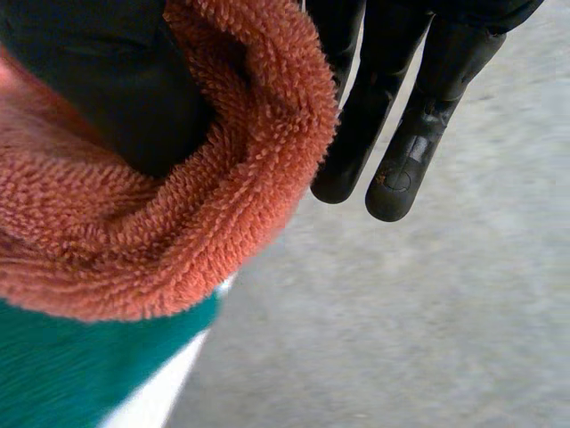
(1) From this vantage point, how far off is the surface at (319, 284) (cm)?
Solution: 58.2
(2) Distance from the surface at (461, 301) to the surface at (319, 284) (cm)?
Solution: 23.2
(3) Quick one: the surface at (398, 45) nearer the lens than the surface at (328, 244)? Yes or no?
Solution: Yes.
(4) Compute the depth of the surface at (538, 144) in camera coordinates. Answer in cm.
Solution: 48.5
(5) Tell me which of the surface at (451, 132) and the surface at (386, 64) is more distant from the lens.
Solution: surface at (451, 132)
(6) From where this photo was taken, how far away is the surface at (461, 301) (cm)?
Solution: 56.6
